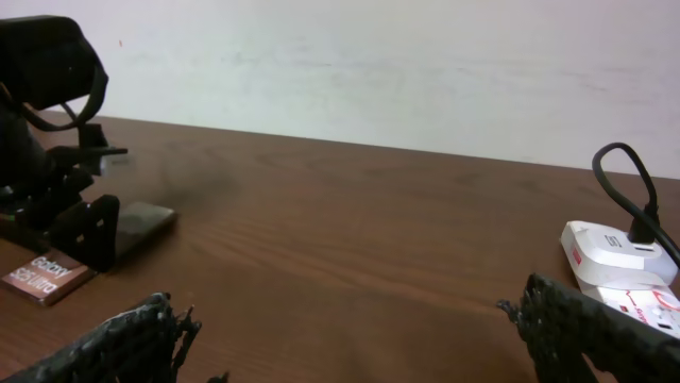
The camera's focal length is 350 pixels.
1. Which of these two is further from the camera: the phone @ [48, 277], the spot at pixel [234, 30]?
A: the spot at pixel [234, 30]
B: the phone @ [48, 277]
A
2. Depth of the strip @ [622, 261] from the viewer?
A: 1.24m
B: 2.62m
C: 0.28m
D: 0.59m
C
3. How far is the spot at pixel [658, 302] from me, looking through this camera?
A: 0.27m
B: 1.23m
C: 0.58m
A
